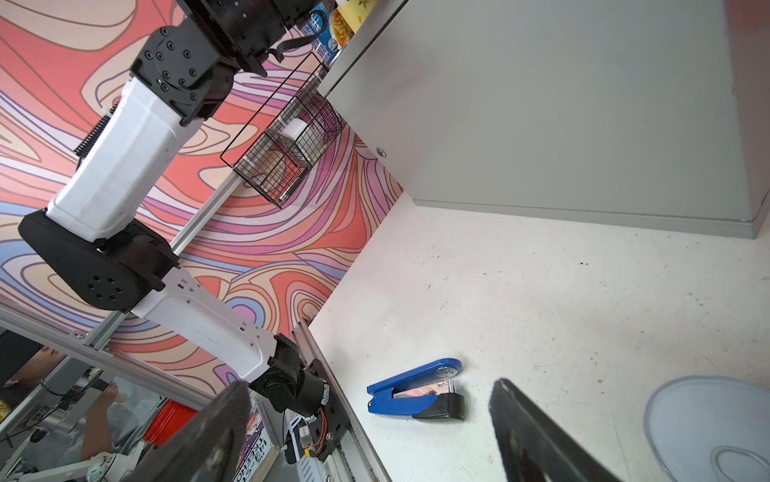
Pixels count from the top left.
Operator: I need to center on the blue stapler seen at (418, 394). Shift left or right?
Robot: From what I can see, right.
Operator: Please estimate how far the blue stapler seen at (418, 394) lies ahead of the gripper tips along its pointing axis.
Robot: I'd say 17.0 centimetres.
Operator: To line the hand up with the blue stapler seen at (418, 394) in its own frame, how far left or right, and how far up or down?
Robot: The gripper should go 6.8 centimetres to the right and 24.2 centimetres down.
